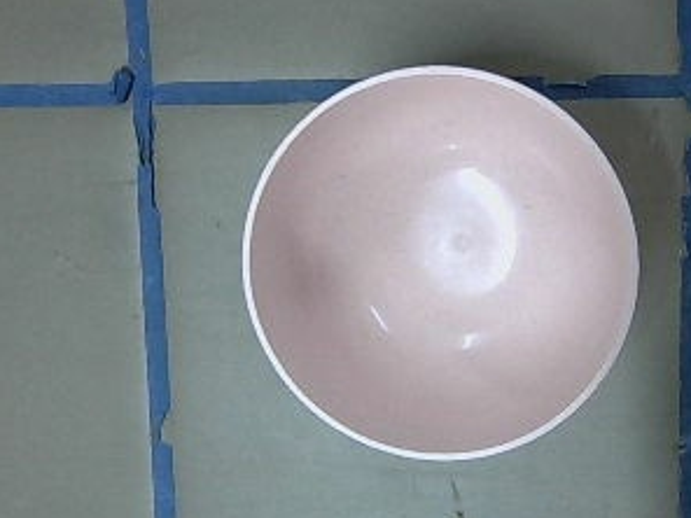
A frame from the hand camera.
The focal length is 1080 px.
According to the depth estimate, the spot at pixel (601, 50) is 44.1 cm from the camera.
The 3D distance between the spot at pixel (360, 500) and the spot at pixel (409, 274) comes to 10.9 cm.
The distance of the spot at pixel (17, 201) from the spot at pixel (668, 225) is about 29.0 cm.
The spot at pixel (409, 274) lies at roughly 46.9 cm from the camera.
